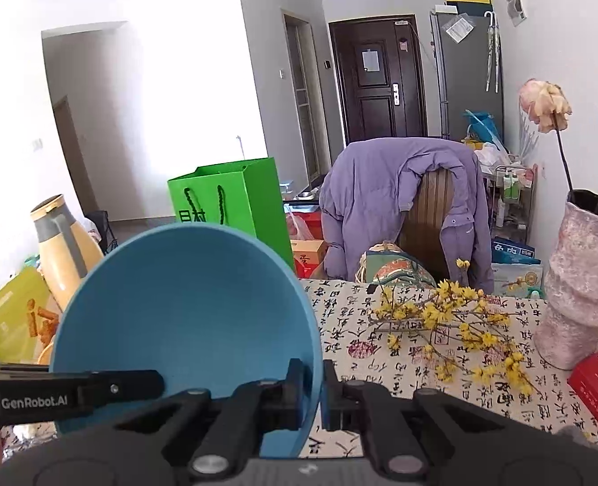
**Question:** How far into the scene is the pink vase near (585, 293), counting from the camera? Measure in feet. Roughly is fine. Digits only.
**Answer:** 1

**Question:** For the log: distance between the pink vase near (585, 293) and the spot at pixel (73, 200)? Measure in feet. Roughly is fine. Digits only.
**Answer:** 11

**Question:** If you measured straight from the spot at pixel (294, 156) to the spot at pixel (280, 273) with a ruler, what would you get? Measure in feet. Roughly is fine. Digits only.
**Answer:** 11

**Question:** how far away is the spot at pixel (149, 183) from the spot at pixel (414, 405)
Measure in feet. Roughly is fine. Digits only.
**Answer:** 13

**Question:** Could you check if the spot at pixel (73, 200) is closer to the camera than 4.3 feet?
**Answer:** No.

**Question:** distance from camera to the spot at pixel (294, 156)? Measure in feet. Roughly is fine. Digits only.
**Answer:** 11

